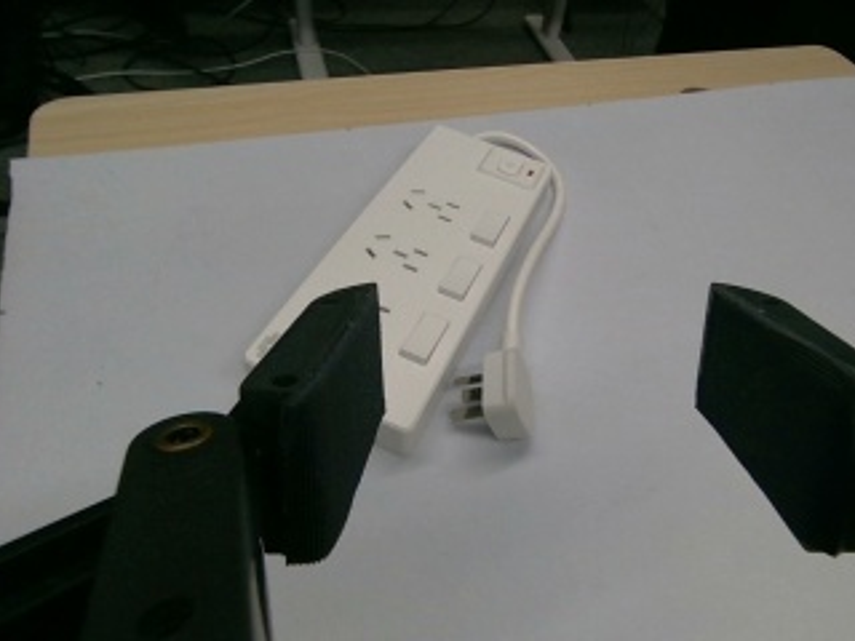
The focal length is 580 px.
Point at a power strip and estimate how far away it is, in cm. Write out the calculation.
Pixel: (428, 241)
Opposite edges: (340, 238), (478, 313)
Span in pixels = √((478 − 340)² + (313 − 238)²) = 157 px
Physical span ≈ 8.7 cm
Distance = focal length × physical span / span in pixels = 580 × 8.7 / 157 = 32.1 cm
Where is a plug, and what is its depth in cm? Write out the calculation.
Pixel: (495, 391)
Opposite edges: (491, 353), (491, 431)
Span in pixels = 431 − 353 = 78 px
Physical span ≈ 3.6 cm
Distance = focal length × physical span / span in pixels = 580 × 3.6 / 78 = 26.8 cm
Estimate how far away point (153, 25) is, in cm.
162.4
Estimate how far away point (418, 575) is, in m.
0.240
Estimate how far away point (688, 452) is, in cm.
29.6
